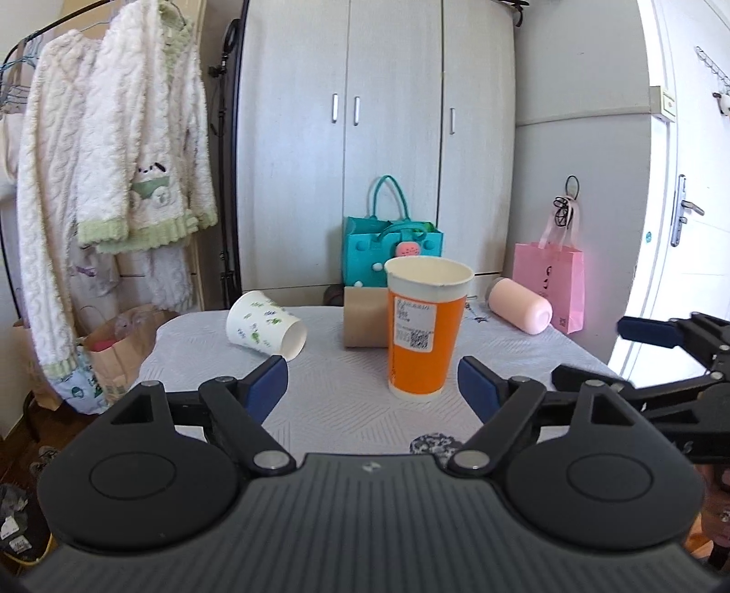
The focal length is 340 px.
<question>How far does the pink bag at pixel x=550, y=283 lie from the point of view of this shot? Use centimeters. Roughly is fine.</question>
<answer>I'd estimate 102 cm.</answer>
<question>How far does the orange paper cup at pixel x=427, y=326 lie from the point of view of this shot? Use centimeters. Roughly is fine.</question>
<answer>I'd estimate 30 cm.</answer>
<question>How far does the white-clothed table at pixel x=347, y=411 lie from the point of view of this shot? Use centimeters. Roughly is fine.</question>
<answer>I'd estimate 32 cm.</answer>
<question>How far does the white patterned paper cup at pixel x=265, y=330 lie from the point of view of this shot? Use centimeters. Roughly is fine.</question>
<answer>I'd estimate 38 cm.</answer>
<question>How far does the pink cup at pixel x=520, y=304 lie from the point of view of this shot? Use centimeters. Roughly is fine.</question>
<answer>I'd estimate 49 cm.</answer>
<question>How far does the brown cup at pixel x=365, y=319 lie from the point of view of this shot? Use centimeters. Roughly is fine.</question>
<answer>I'd estimate 41 cm.</answer>
